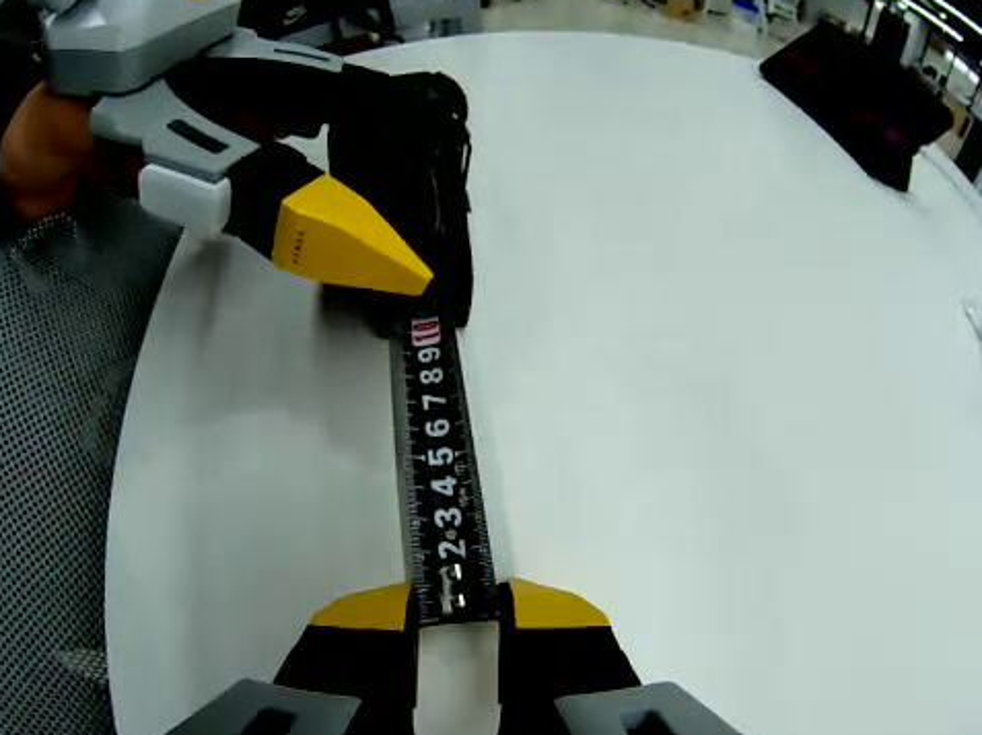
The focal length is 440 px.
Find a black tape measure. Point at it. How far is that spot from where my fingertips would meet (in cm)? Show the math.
Where the fingertips would meet: at (473, 566), depth ≈ 12.5 cm
Black tape measure: at (443, 513), depth ≈ 11.6 cm
Ahead = object depth − fingertip depth = 11.6 − 12.5 = -0.9 cm
Right of the fingertips ≈ -0.9 cm
Down from the fingertips ≈ -2.1 cm
Total distance = √(ahead² + right² + down²) = √((-0.9)² + (-0.9)² + (-2.1)²) = 2.5 cm
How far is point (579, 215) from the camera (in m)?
0.199
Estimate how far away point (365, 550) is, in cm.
13.3
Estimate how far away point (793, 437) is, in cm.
13.6
